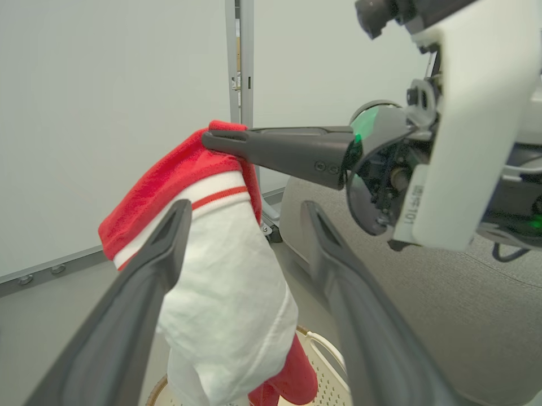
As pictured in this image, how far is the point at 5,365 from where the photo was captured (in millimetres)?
526

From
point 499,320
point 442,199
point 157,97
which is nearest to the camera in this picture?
point 442,199

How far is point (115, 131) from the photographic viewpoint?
2.139ft

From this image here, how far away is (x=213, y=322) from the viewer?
0.15m

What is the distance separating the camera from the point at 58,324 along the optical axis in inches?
24.42

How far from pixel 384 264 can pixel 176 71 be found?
2.131 ft

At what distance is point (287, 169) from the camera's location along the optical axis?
0.14m

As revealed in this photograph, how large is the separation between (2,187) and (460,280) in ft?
2.98

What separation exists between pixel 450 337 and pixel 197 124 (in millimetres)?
726

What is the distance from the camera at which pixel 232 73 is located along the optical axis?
777mm

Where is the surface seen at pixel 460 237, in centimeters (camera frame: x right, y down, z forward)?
(6.4, 1.2, 10.1)

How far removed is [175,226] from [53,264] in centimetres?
85.1

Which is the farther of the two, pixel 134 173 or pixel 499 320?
pixel 134 173

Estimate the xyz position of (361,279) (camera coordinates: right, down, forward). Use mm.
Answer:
(24, 20, 78)

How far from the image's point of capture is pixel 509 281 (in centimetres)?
40.0

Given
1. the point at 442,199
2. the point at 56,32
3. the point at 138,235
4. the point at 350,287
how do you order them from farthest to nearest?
the point at 56,32 → the point at 138,235 → the point at 442,199 → the point at 350,287

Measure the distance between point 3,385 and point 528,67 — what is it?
0.86 metres

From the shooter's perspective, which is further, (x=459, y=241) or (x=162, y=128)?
(x=162, y=128)

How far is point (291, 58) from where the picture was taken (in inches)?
34.04

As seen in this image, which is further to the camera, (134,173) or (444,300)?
(134,173)

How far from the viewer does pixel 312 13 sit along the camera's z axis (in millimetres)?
842

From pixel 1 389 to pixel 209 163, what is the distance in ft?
2.43

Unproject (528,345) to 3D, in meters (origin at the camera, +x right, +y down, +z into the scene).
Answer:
(0.339, 0.189, 0.391)
